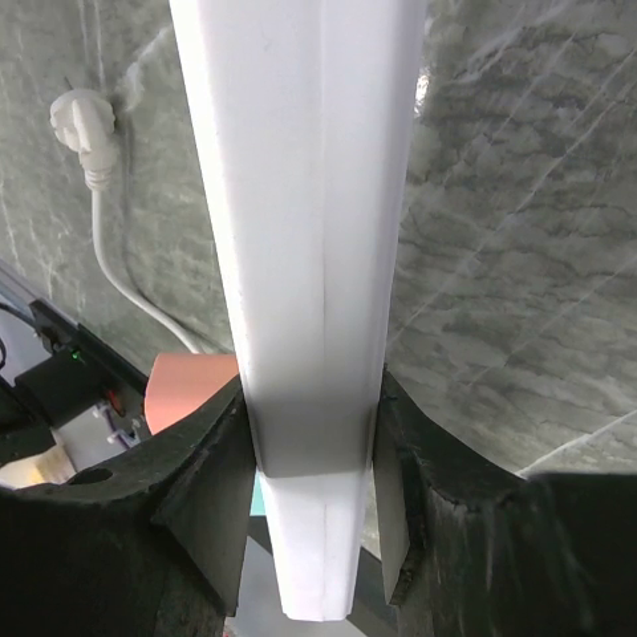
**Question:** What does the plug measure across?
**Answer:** 1.1 in.

